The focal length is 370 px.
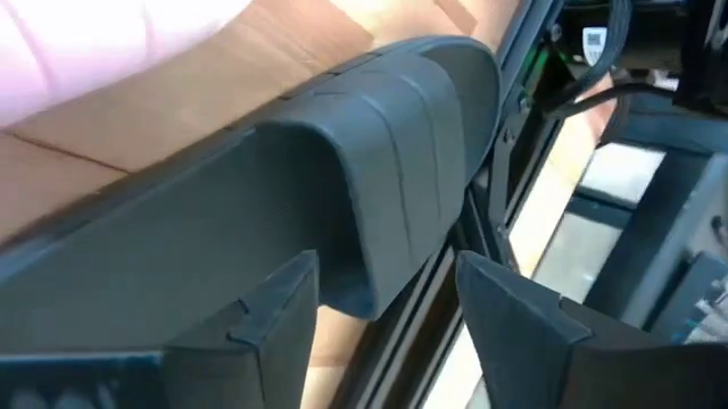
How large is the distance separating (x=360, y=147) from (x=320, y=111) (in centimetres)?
2.3

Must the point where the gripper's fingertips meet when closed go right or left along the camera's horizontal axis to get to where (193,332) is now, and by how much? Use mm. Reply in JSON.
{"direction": "left", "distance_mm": 39}

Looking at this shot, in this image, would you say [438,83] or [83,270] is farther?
[438,83]

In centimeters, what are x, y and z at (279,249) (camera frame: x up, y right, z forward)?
(-2.4, -4.6, 20.2)

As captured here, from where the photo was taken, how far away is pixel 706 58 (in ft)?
0.559

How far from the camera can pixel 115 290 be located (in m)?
0.153

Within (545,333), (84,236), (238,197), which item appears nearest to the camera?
(545,333)

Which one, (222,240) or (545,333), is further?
(222,240)

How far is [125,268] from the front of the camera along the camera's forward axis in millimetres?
153

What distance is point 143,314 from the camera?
0.166 m

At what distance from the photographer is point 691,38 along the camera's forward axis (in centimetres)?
17.4

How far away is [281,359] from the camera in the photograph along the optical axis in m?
0.068

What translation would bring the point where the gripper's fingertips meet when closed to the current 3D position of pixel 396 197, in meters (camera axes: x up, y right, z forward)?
(0.023, 0.006, 0.077)

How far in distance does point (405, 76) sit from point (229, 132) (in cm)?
8.7

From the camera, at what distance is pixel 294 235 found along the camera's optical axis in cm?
20.3

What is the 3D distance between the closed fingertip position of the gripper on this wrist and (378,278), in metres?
0.091

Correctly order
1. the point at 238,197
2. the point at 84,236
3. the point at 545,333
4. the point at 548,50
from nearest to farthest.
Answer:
the point at 545,333 < the point at 84,236 < the point at 238,197 < the point at 548,50

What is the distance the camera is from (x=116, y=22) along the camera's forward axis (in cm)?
11.4

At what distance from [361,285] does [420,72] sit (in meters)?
0.119

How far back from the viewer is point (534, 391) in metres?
0.070

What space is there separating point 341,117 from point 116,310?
0.127 meters

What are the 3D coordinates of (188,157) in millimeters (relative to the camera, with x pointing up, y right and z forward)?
(21, -75, 157)

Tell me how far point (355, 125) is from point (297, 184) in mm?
50

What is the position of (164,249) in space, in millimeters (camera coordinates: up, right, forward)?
(-19, -87, 161)

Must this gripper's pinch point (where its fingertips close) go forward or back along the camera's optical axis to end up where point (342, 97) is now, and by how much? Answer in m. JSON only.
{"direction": "forward", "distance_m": 0.056}

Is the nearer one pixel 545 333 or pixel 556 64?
pixel 545 333

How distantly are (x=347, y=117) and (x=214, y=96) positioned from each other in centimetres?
5.8
